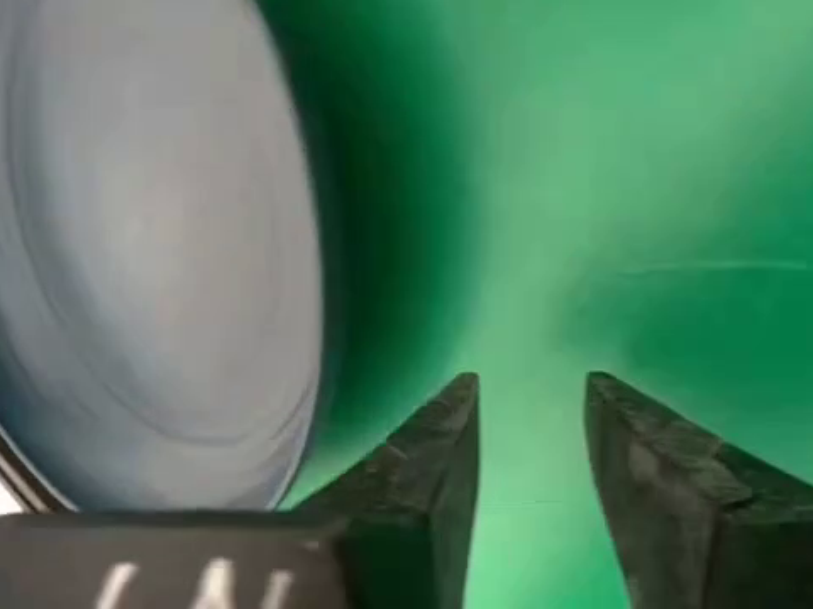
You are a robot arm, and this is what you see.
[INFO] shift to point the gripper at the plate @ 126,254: 13.6 centimeters left / 0.8 centimeters up
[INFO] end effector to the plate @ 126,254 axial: 8.9 centimeters
